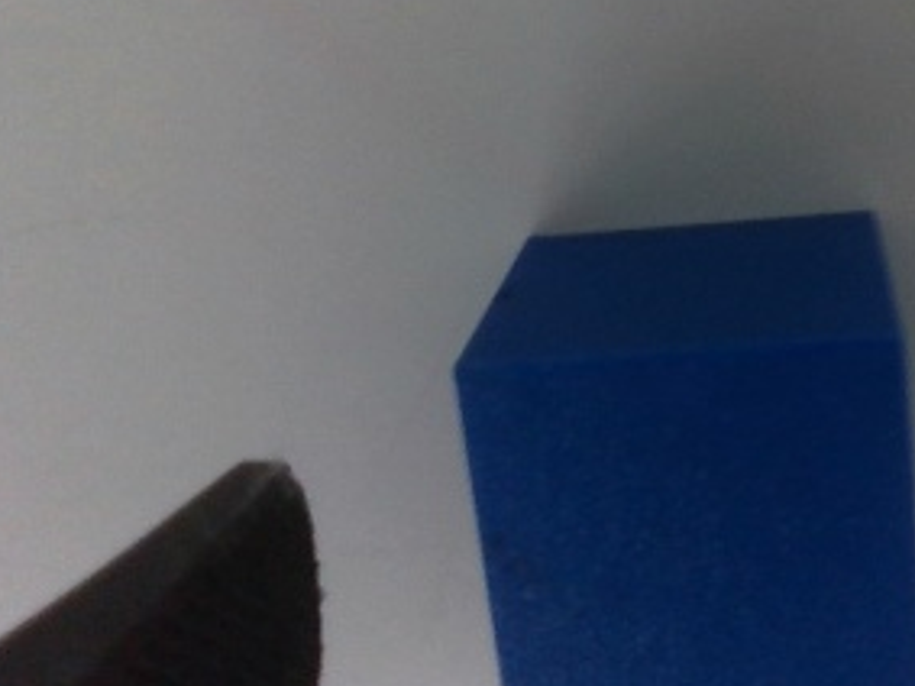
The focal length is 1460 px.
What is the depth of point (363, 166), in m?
0.206
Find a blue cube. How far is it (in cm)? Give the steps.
Location: (687, 419)
Edge pixels: (476, 505), (912, 471)
Size in the image = √((912 - 476)² + (505 - 471)²) = 437 px
Physical size ≈ 4.8 cm
Depth = focal length · physical size / size in the image = 1460 · 4.8 / 437 = 16.0 cm
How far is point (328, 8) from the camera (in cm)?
20.1
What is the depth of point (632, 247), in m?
0.197
